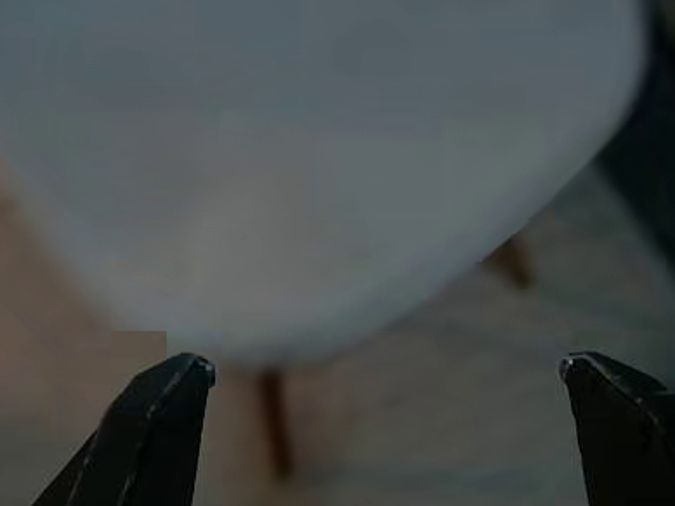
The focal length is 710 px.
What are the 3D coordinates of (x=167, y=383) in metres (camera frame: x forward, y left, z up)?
(0.096, 0.023, -0.018)

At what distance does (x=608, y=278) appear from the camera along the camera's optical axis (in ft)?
2.94

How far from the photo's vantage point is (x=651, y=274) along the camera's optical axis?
35.24 inches

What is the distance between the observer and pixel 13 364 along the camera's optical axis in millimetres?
876

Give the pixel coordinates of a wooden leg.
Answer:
(278, 415)

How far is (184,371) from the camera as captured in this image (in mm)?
100

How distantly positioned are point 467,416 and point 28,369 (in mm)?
543

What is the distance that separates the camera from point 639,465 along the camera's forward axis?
8.5cm

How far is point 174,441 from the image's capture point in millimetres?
91

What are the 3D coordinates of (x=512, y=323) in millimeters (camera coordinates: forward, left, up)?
(877, -218, -88)

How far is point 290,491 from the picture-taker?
0.82 metres

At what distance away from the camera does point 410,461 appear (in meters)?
0.82

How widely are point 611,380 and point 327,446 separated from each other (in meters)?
0.78
